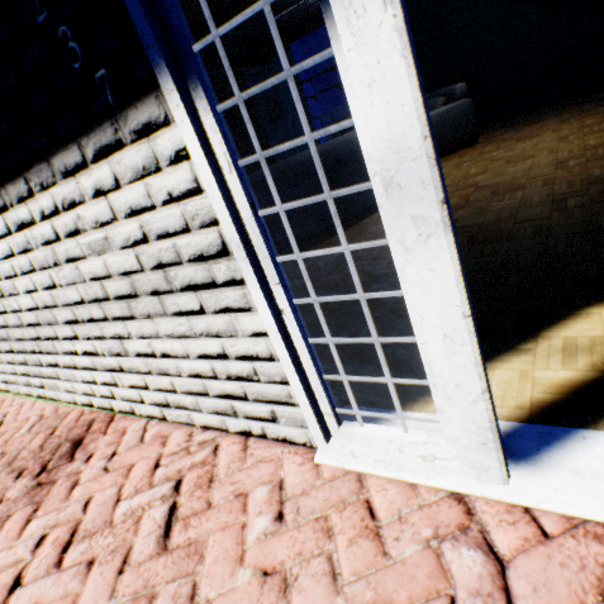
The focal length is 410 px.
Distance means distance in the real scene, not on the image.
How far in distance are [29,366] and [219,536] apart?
94.6 inches

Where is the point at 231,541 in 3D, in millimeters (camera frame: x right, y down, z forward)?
(-281, 941, 1618)

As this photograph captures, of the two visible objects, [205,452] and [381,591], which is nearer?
[381,591]

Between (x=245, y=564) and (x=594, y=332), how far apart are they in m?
1.75

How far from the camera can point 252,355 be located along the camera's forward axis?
66.1 inches

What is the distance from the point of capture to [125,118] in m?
1.36

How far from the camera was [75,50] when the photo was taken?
1.31 meters

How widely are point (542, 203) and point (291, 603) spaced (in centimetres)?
344

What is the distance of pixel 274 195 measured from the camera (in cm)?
422

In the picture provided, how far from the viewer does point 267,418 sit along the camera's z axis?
1.86m

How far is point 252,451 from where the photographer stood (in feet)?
6.75

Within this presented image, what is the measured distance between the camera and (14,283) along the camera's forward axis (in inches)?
98.8

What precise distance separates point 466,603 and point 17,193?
246cm

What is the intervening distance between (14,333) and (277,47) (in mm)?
9671

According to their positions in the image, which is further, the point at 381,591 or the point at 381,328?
the point at 381,328

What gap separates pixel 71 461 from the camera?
2.51 metres

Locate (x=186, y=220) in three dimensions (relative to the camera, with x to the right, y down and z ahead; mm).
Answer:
(-423, -298, 1467)

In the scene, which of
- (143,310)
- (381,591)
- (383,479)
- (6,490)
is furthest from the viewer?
(6,490)

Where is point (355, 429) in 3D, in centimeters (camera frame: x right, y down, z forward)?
(21, 52, 166)

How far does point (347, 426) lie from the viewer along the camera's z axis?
1.70m

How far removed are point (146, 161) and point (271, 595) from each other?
154 centimetres

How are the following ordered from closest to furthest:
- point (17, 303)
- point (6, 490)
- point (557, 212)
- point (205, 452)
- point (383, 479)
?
point (383, 479) < point (205, 452) < point (6, 490) < point (17, 303) < point (557, 212)

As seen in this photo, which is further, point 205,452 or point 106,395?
point 106,395
